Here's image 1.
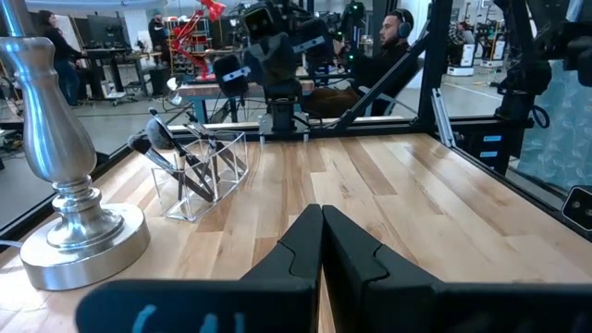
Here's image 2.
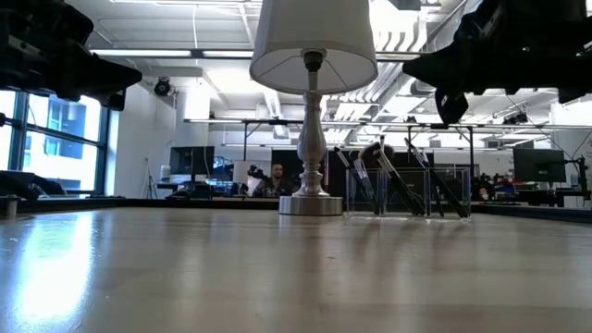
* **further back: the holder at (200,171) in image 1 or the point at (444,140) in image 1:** The point at (444,140) in image 1.
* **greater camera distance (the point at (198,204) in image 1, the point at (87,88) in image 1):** The point at (87,88) in image 1.
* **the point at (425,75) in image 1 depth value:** 70.6 centimeters.
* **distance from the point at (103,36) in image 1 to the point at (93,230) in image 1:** 510.8 centimeters.
